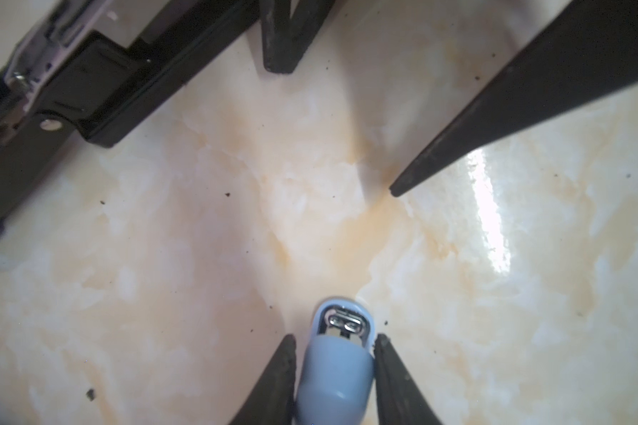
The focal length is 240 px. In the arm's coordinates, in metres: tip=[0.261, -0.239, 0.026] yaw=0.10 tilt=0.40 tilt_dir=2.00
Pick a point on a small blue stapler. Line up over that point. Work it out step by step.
Small blue stapler: pixel (334, 370)
Where the gripper would land: (331, 349)
Offset right in the picture ≈ 0.004 m
Offset up in the picture ≈ 0.006 m (as if seen from straight overhead; perspective puts the point's pixel below the landing spot)
Picture right, in the arm's axes = (cos(yaw), sin(yaw)) = (cos(0.10), sin(0.10)) = (0.995, 0.100)
Picture up, in the arm's axes = (-sin(yaw), cos(yaw)) = (-0.100, 0.995)
Move = offset right × picture right + offset up × picture up = 0.004 × (0.995, 0.100) + 0.006 × (-0.100, 0.995) = (0.003, 0.006) m
Goal = tip + move = (0.261, -0.239) + (0.003, 0.006) = (0.264, -0.233) m
Distance to move = √(0.003² + 0.006²) = 0.007 m
Lined up before the move (within 0.02 m)? 0.007 < 0.02, so yes
